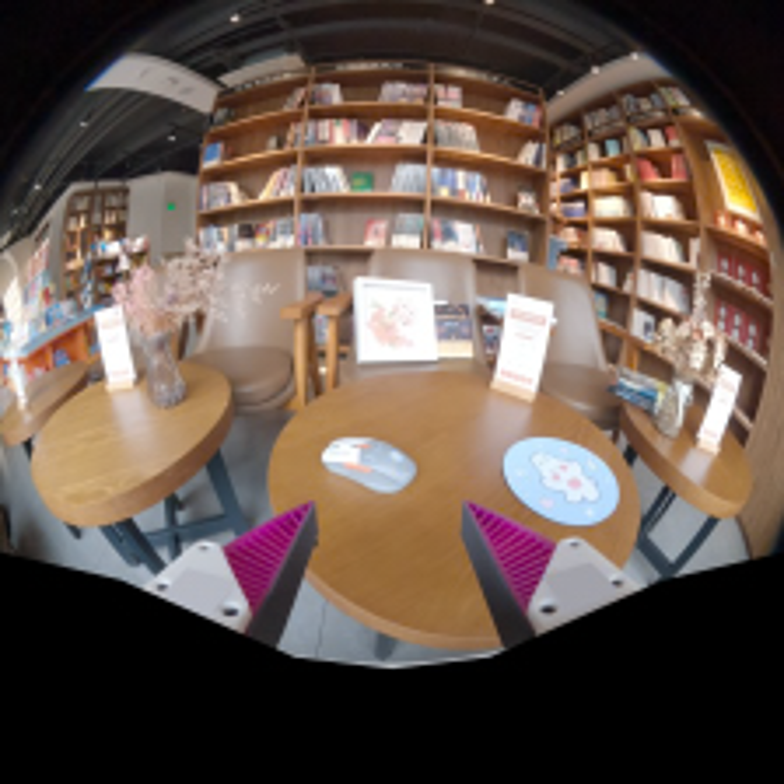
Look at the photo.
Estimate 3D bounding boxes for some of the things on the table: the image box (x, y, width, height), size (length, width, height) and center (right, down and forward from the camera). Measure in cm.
computer mouse: [322, 438, 94, 56]; [11.7, 4.7, 3.6]; [-3.1, 9.5, 39.0] cm

